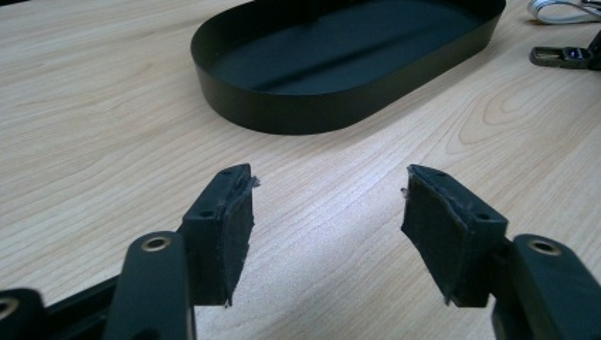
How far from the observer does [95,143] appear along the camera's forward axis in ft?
0.637

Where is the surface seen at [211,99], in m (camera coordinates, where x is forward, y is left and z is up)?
(0.206, 0.059, 0.047)

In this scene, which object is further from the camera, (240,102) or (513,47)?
(513,47)

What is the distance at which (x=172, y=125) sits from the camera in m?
0.205

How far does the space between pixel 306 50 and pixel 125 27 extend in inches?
7.53

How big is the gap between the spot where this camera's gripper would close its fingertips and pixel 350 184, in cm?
6.0

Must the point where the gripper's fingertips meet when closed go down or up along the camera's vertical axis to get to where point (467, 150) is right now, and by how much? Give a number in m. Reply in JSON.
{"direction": "up", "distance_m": 0.019}

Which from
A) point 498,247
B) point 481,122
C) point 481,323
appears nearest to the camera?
point 498,247

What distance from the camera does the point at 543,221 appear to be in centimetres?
15.3

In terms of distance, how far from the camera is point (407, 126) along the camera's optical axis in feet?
0.665

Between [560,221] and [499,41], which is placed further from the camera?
[499,41]

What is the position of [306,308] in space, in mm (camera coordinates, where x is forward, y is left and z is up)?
(127, -3, -57)

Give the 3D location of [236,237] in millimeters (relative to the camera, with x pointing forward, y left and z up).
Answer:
(81, 17, -18)

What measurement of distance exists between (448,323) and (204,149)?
0.156 metres

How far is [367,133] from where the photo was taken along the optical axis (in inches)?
7.81

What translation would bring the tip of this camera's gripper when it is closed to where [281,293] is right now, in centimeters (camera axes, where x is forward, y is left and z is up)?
(1.8, 1.8, -4.6)

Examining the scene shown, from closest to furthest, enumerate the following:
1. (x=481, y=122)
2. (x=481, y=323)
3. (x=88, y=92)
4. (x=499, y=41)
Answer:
1. (x=481, y=323)
2. (x=481, y=122)
3. (x=88, y=92)
4. (x=499, y=41)

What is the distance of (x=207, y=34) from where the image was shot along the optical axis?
0.790ft

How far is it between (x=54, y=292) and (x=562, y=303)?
17.3 centimetres

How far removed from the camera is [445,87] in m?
0.232

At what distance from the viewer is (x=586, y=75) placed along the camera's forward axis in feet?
0.788

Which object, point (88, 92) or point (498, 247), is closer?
point (498, 247)

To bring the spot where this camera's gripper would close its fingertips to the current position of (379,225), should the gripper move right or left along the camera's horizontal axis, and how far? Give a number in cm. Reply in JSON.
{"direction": "right", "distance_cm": 2.9}

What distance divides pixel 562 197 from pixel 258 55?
0.231 meters

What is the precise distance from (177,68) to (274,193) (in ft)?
0.513

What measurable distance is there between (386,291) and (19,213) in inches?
7.39

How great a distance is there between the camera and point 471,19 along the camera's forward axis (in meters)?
0.309
